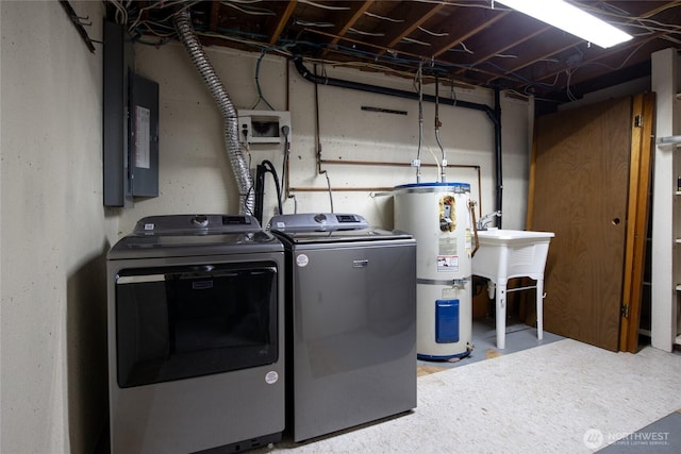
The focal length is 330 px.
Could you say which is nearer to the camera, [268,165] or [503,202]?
[268,165]

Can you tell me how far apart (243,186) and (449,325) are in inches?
70.0

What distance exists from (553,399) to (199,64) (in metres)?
2.99

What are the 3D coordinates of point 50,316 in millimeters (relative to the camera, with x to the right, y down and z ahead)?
(-967, 298, 1100)

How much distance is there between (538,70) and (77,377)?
3980mm

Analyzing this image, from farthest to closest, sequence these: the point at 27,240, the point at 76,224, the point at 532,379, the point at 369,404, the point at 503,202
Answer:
the point at 503,202
the point at 532,379
the point at 369,404
the point at 76,224
the point at 27,240

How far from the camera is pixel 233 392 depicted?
1482 millimetres

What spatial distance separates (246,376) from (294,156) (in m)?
1.63

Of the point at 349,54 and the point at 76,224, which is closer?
the point at 76,224

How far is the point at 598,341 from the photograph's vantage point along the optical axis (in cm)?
271

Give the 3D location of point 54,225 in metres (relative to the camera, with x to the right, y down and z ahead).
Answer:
(-0.99, 0.00, 1.14)

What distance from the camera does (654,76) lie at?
103 inches

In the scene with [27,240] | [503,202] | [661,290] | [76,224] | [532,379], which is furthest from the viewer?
[503,202]

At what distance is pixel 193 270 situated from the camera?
139cm

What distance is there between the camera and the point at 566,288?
296cm

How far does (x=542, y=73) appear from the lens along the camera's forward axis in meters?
3.05

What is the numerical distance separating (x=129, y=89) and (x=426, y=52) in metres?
2.11

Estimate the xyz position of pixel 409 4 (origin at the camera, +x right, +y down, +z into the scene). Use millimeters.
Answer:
(448, -1451, 2150)

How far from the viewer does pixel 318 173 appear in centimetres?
263

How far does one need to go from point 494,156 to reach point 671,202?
4.57 feet

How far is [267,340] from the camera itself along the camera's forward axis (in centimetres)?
154

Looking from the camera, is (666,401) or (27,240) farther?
(666,401)

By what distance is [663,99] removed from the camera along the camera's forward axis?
254 centimetres
